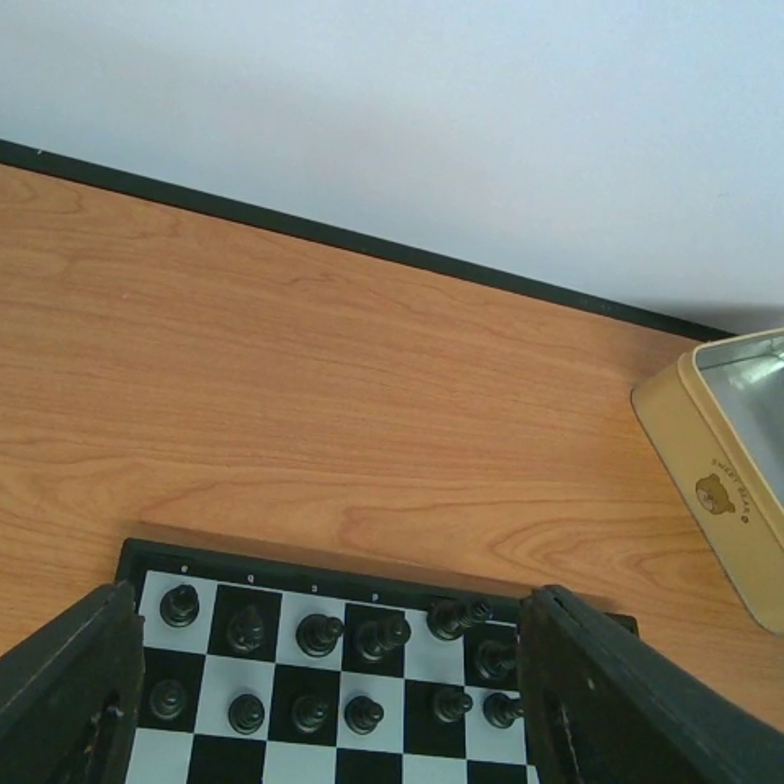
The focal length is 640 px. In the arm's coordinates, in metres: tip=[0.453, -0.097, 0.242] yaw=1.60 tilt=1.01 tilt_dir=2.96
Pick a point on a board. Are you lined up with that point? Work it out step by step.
Board: at (195, 747)
Going straight down, the gripper lands at: (180, 727)
Error right in the picture: about 0.007 m
Error up in the picture: about -0.007 m
Picture right, in the arm's axes = (cos(yaw), sin(yaw)) = (cos(1.60), sin(1.60)) = (-0.029, 1.000)
Picture up, in the arm's axes = (-sin(yaw), cos(yaw)) = (-1.000, -0.029)
Move = error right * picture right + error up * picture up = 0.007 * (-0.029, 1.000) + (-0.007) * (-1.000, -0.029) = (0.007, 0.007) m
New position = tip + move = (0.453, -0.097) + (0.007, 0.007) = (0.460, -0.090) m
Length of the move = sqrt(0.007^2 + 0.007^2) = 0.010 m
Lined up (within 0.02 m)? 0.010 < 0.02, so yes
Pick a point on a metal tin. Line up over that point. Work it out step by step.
Metal tin: at (729, 436)
Going straight down, the gripper lands at: (180, 727)
Error right in the picture: about 0.312 m
Error up in the picture: about 0.162 m
Picture right, in the arm's axes = (cos(yaw), sin(yaw)) = (cos(1.60), sin(1.60)) = (-0.029, 1.000)
Picture up, in the arm's axes = (-sin(yaw), cos(yaw)) = (-1.000, -0.029)
Move = error right * picture right + error up * picture up = 0.312 * (-0.029, 1.000) + 0.162 * (-1.000, -0.029) = (-0.171, 0.307) m
New position = tip + move = (0.453, -0.097) + (-0.171, 0.307) = (0.282, 0.210) m
Length of the move = sqrt((-0.171)^2 + 0.307^2) = 0.351 m
Lined up already (within 0.02 m)? 0.351 >= 0.02, so no
